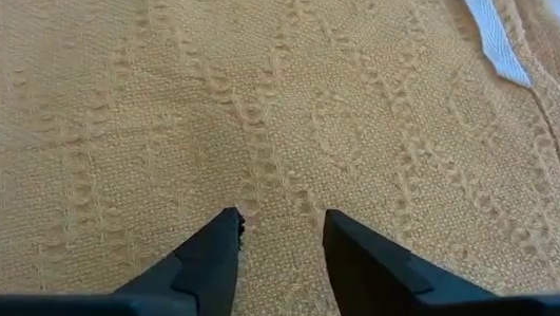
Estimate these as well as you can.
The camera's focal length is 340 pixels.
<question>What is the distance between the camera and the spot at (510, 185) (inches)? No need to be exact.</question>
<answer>6</answer>
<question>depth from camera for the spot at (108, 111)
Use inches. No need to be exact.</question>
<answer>5</answer>
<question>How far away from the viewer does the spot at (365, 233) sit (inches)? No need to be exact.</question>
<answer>3</answer>
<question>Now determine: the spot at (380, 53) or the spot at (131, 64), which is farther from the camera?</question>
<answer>spot at (380, 53)</answer>
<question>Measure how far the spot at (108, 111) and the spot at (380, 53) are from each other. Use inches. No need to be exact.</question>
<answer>5</answer>
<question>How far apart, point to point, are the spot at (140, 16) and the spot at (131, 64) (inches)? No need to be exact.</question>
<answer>1</answer>
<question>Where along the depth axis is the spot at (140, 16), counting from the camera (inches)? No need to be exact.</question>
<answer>6</answer>
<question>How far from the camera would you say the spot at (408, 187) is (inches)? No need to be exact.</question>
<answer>6</answer>
